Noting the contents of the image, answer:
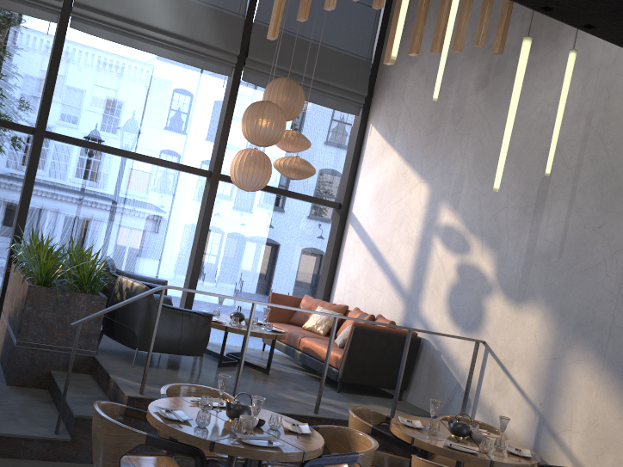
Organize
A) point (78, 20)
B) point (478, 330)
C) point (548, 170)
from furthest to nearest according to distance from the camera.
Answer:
point (78, 20)
point (478, 330)
point (548, 170)

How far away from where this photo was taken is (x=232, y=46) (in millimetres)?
9113

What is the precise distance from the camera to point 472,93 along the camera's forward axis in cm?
811

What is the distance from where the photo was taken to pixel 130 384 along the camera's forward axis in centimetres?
601

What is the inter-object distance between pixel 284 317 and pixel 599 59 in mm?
4755

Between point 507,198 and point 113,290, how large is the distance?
13.4ft

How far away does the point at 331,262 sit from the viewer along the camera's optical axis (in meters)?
9.94

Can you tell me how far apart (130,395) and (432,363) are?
3.35 m

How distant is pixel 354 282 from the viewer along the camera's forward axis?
9497 mm

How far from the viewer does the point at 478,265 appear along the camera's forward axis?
7.47 metres

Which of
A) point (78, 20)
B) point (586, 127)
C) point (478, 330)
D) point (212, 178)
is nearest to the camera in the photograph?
point (586, 127)

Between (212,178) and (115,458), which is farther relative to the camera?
(212,178)

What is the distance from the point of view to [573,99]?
22.2 ft

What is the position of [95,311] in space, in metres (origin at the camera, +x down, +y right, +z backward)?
(0.71, -1.96, -6.86)

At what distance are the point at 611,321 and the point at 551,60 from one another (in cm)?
257

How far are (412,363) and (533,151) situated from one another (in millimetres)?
2469

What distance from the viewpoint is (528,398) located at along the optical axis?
6521mm

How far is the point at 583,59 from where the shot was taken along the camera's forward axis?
676 centimetres

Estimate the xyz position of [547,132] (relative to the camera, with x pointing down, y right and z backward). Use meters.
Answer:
(-0.91, 2.13, -6.98)

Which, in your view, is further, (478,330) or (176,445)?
(478,330)

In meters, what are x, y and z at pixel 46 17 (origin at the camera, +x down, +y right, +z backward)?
(-2.34, -2.87, -8.24)

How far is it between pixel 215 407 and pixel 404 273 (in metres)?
4.05

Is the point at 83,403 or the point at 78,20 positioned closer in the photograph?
the point at 83,403
